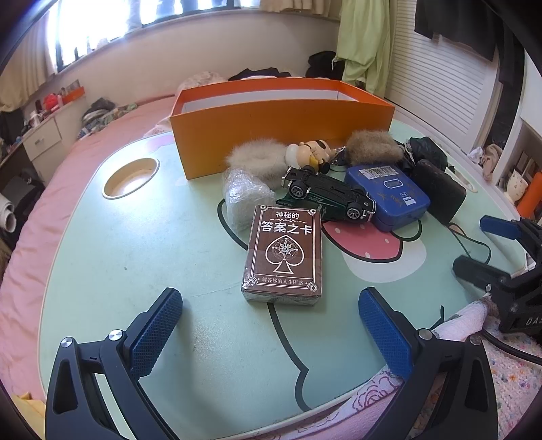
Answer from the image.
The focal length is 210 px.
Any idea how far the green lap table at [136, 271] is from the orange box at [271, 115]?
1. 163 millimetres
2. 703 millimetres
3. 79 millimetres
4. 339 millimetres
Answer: 1.
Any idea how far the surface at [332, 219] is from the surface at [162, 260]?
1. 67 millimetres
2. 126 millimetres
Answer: 2.
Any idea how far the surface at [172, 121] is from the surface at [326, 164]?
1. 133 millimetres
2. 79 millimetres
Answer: 1.
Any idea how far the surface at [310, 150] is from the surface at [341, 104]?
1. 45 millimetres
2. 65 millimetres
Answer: 2.
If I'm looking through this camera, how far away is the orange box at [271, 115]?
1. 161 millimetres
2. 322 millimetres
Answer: 1.
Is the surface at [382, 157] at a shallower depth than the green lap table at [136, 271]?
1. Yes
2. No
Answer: 2.
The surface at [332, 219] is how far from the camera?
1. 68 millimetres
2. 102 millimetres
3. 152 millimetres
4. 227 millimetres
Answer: 3.
